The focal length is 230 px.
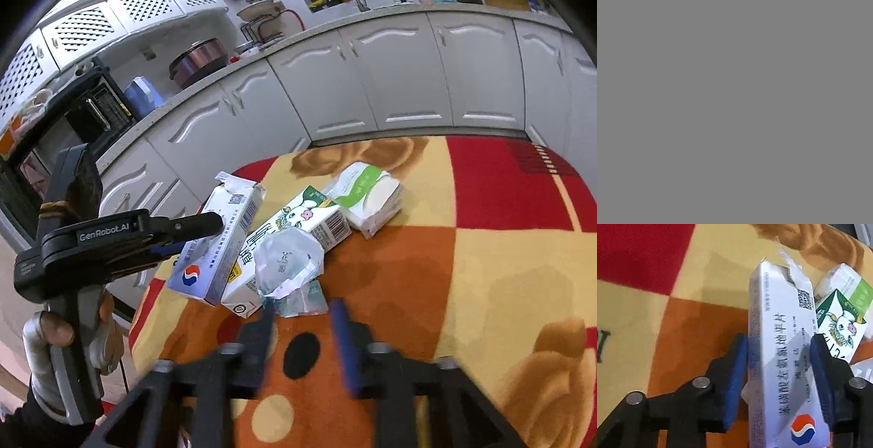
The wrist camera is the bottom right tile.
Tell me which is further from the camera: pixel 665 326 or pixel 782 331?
pixel 665 326

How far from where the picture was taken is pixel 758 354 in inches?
4.52

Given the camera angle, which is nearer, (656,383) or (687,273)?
(656,383)

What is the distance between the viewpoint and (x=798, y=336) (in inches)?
4.84

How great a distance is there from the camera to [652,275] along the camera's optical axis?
0.17 meters

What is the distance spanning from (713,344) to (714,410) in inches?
3.97

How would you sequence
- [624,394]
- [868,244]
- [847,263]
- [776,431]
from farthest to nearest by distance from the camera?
[868,244] > [847,263] > [624,394] > [776,431]

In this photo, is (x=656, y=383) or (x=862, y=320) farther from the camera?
(x=862, y=320)

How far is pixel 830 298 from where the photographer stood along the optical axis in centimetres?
17.8

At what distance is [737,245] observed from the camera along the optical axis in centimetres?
21.0

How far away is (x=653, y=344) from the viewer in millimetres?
161

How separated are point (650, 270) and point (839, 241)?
9.71 inches

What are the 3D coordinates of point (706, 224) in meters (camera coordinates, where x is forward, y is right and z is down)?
(0.205, -0.031, -0.108)

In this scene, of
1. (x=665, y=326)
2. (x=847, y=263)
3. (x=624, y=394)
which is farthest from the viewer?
(x=847, y=263)

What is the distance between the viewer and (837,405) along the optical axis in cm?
7.4

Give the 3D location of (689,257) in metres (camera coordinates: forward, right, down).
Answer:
(0.189, -0.042, -0.067)

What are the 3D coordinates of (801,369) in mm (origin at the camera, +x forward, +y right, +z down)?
(120, 35, 19)

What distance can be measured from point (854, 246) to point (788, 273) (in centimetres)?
22.3

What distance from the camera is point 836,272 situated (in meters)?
0.21

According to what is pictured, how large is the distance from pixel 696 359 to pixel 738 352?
69mm

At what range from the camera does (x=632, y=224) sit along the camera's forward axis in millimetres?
179

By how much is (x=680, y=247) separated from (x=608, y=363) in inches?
4.58
